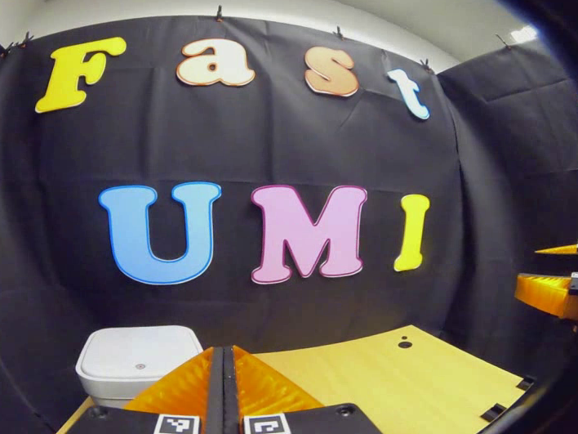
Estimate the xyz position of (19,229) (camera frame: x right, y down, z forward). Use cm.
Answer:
(-78.0, 3.3, 45.9)

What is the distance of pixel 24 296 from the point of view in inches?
17.85

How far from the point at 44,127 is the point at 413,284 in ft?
4.640

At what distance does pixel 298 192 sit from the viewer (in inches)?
29.14

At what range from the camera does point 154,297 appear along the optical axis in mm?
650

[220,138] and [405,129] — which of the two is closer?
[220,138]

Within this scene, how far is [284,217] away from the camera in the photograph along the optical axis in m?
0.728

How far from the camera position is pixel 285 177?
0.725 meters

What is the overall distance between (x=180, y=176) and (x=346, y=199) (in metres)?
0.486

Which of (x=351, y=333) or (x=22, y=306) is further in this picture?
(x=351, y=333)

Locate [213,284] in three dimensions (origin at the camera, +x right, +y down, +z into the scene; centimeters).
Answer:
(-21.0, 22.1, 70.0)

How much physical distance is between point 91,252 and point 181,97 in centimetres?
56.9

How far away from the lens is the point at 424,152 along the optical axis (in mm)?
880

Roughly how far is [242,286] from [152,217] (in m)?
0.341

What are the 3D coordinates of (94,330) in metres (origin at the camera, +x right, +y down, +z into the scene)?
(-0.616, 0.435, 0.606)

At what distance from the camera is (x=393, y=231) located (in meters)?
0.865

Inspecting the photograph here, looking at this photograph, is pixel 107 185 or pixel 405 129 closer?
pixel 107 185

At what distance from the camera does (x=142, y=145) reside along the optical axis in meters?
0.590

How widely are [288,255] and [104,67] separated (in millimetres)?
862

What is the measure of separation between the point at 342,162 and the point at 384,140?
20.4 cm

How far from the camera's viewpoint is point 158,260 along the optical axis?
0.635 m
